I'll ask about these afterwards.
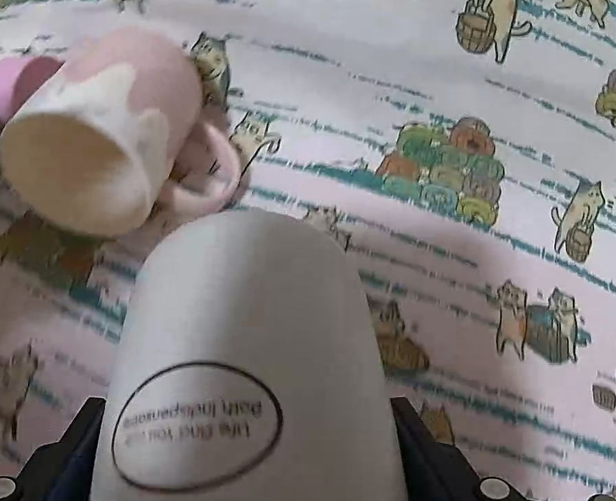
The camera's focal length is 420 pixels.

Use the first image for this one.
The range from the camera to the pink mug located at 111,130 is 5.9 inches.
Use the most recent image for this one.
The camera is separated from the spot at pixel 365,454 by 3.0 inches.
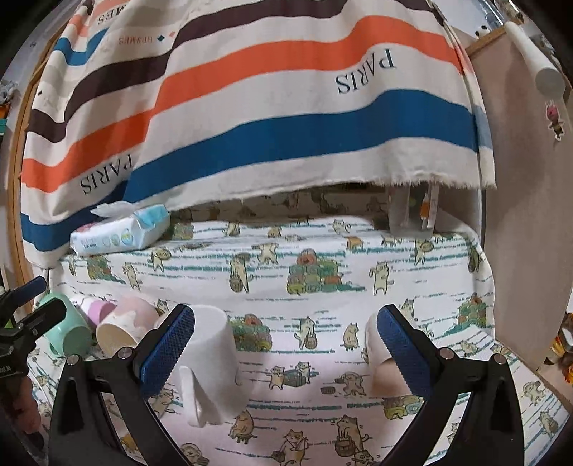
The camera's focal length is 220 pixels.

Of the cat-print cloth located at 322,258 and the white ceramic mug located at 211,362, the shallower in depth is the white ceramic mug.
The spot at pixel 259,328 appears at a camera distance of 12.3 inches.
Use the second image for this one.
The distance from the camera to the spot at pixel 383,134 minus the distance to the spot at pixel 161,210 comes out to -5.2 inches.
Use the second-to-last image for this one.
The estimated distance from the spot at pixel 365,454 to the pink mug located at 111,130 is 5.7 inches.
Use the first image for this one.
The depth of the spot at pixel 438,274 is 8.0 inches.
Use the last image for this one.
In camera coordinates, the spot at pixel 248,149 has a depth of 11.6 inches.
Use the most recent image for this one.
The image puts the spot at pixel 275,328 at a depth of 12.2 inches.
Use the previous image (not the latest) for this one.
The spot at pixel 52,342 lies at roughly 6.3 inches from the camera.
